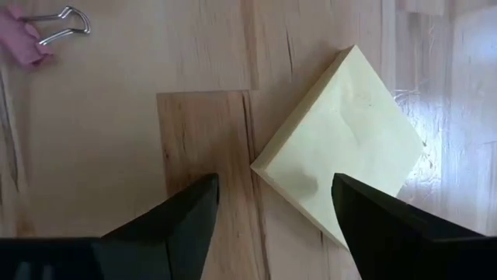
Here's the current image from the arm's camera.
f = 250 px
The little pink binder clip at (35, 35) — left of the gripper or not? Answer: yes
